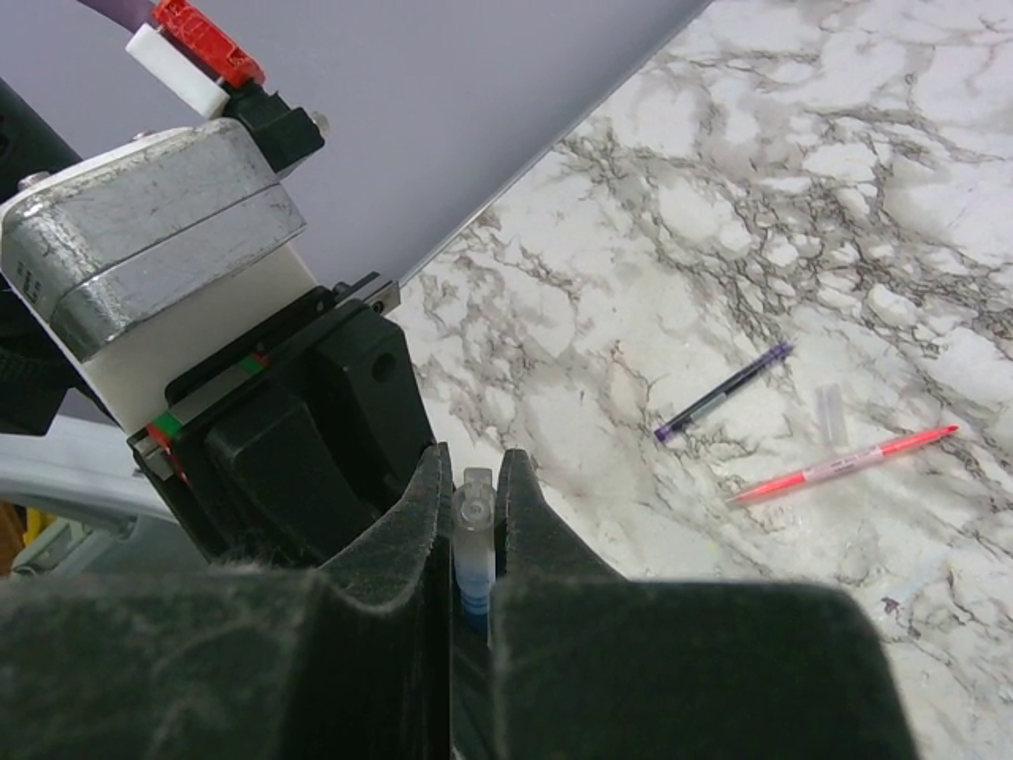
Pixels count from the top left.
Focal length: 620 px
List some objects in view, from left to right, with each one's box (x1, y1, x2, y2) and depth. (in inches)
dark purple pen: [654, 342, 795, 443]; 17.8 in
red pen: [730, 426, 959, 504]; 15.2 in
clear plastic cap: [817, 383, 848, 450]; 16.2 in

